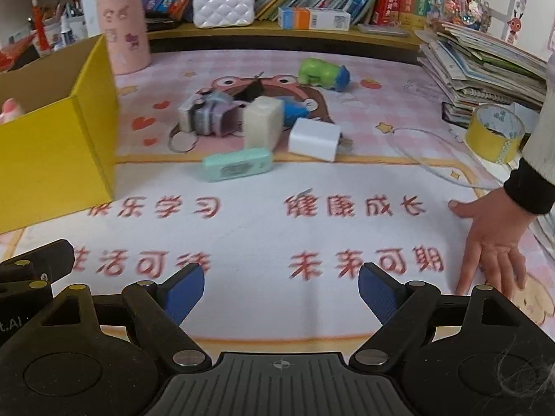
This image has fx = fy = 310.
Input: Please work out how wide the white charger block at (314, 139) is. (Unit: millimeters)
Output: roughly 51 millimeters
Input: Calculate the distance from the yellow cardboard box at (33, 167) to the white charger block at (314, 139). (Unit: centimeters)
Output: The distance is about 27.4 centimeters.
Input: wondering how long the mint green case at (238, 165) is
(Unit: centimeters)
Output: I'd put the mint green case at (238, 165) at 7.0 centimeters.
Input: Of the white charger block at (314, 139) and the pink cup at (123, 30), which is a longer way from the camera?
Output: The pink cup lies farther out.
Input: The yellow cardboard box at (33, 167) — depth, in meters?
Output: Estimated at 0.208 meters.
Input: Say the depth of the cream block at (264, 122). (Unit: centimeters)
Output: Maybe 29.8 centimeters.
